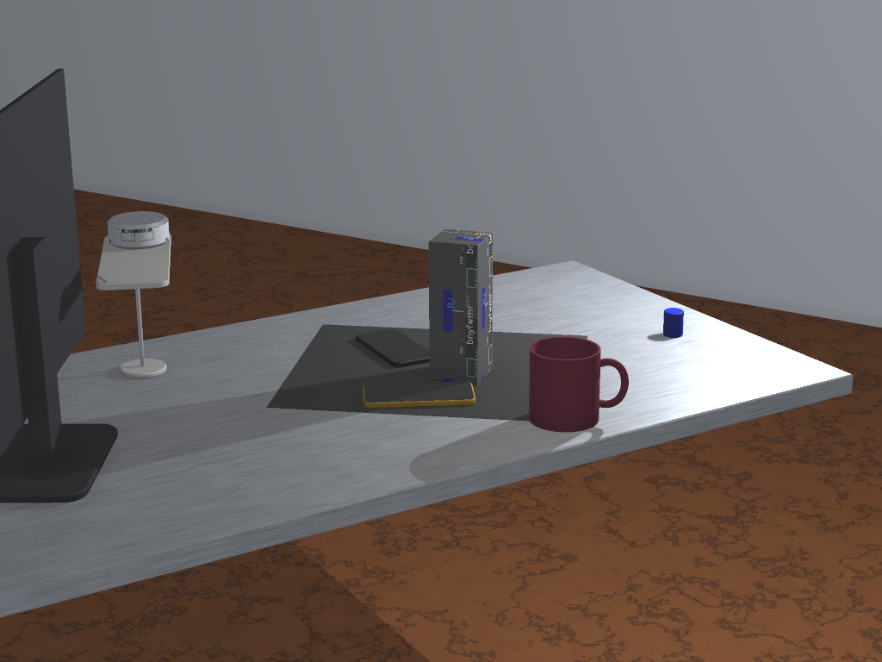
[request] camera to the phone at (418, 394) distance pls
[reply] ~2.13 meters.
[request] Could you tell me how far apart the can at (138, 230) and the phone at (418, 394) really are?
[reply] ~0.46 meters.
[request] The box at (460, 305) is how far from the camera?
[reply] ~2.15 meters.
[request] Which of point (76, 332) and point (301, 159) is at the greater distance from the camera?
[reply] Point (301, 159).
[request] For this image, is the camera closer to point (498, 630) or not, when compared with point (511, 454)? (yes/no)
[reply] No.
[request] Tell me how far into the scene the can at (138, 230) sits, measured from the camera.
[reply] ~2.21 meters.
